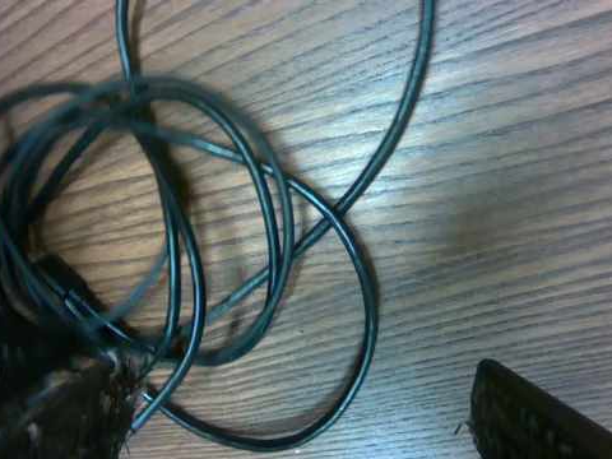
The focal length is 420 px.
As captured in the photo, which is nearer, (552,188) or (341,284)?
(552,188)

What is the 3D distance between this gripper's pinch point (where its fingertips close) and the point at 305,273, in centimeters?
7.8

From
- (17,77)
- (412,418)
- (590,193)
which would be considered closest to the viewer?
(590,193)

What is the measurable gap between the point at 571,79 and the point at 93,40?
19.4 cm

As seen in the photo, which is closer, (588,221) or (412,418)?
(588,221)

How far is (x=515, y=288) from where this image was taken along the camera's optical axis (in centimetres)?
15.0

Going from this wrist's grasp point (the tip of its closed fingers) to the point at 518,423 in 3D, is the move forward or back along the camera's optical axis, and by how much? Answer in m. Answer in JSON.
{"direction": "back", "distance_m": 0.021}

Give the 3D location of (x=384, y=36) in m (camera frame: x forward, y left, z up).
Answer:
(0.152, -0.029, 0.072)

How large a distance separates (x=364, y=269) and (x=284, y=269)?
0.103 feet

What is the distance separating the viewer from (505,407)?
78 mm

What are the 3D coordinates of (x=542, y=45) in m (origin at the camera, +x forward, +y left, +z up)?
(0.139, -0.081, 0.063)

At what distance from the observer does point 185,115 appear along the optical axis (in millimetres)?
177

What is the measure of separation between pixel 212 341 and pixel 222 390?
24 millimetres

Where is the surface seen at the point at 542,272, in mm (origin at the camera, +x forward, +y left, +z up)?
(147, -85, -15)

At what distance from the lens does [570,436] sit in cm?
6.1

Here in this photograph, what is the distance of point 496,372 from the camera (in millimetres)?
84

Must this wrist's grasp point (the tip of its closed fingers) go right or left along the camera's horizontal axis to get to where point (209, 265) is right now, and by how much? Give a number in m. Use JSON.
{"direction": "left", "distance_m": 0.043}

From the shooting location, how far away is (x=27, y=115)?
19.9 centimetres

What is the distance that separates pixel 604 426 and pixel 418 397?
2.58 inches

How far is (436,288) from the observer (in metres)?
0.158

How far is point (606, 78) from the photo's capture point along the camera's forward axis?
135 millimetres

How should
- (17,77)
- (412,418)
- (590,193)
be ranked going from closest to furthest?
(590,193)
(412,418)
(17,77)

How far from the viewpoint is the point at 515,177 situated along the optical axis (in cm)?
14.6

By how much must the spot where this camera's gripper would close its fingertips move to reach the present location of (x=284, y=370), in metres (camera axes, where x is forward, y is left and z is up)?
(0.083, 0.010, -0.026)

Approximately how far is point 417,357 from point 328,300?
0.042 metres

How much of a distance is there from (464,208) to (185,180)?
11.5cm

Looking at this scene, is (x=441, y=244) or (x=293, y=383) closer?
(x=441, y=244)
